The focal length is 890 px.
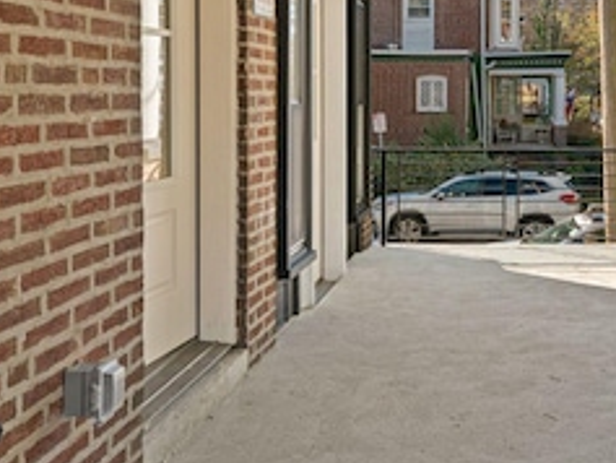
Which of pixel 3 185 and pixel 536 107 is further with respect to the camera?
pixel 536 107

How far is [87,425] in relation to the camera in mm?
2627

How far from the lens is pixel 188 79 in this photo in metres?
3.75

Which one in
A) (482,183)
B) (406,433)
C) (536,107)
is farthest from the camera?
(536,107)

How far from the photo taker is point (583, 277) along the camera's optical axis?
569 cm

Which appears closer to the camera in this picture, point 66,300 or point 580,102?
point 66,300

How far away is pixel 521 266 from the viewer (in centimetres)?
613

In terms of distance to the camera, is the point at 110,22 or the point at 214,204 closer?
the point at 110,22

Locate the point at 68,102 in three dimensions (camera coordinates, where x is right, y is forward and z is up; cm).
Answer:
(-59, 243, 34)

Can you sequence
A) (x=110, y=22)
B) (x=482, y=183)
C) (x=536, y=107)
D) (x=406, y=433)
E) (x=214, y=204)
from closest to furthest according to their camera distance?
(x=110, y=22) < (x=406, y=433) < (x=214, y=204) < (x=482, y=183) < (x=536, y=107)

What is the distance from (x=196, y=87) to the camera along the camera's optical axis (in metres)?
3.80

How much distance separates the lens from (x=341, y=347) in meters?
4.33

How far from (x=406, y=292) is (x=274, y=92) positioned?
5.76 ft

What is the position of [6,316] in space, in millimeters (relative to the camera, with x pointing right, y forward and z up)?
(-652, 2236, -176)

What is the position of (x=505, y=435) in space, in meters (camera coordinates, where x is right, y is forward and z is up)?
(0.69, 3.12, -0.71)

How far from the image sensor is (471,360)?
158 inches

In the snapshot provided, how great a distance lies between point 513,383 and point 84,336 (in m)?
1.80

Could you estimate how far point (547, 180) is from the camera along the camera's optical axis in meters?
11.9

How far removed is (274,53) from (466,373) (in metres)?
1.68

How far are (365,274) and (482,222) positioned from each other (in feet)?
18.9

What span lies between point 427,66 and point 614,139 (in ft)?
31.5

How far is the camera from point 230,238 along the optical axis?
153 inches

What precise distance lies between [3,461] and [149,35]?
1710mm
